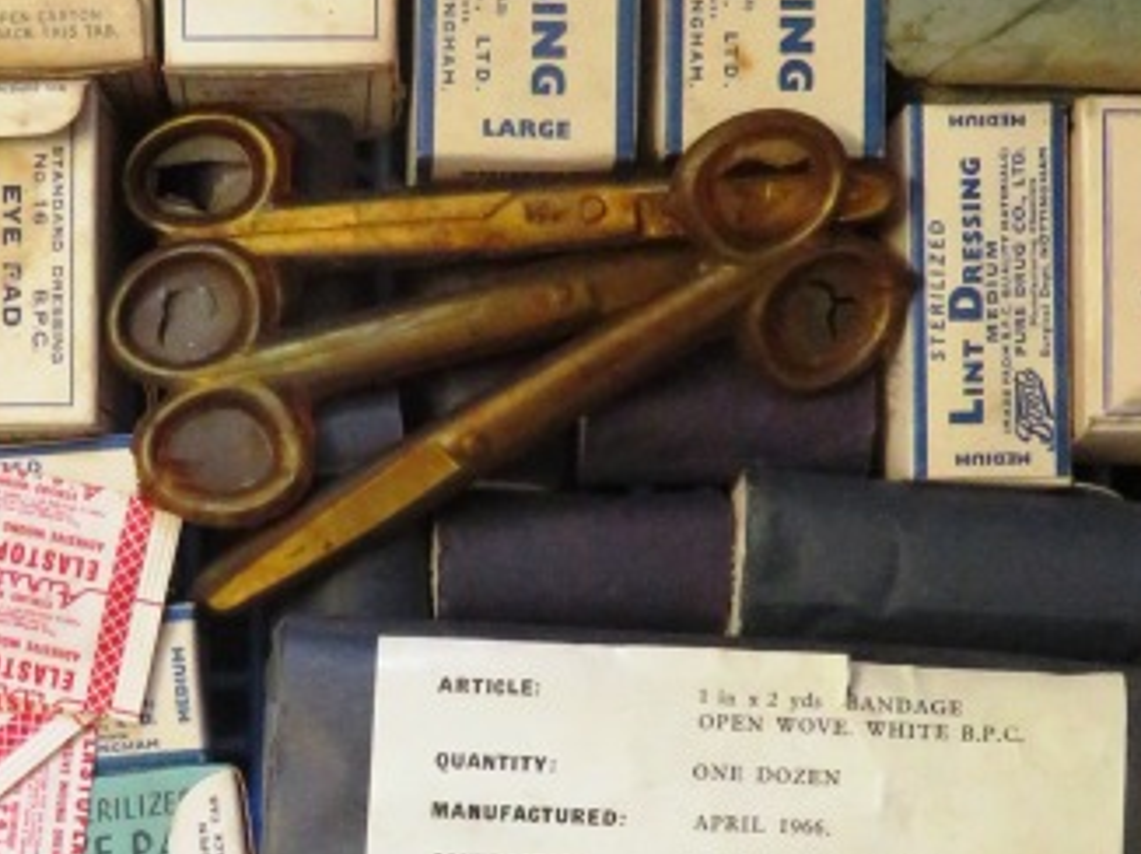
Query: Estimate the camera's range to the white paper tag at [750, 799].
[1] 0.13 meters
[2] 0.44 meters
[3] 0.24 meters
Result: [2]
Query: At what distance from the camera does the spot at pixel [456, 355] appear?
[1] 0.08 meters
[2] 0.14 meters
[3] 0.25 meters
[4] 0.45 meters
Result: [4]
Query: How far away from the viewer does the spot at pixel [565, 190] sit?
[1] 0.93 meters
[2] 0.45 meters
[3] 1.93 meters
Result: [2]
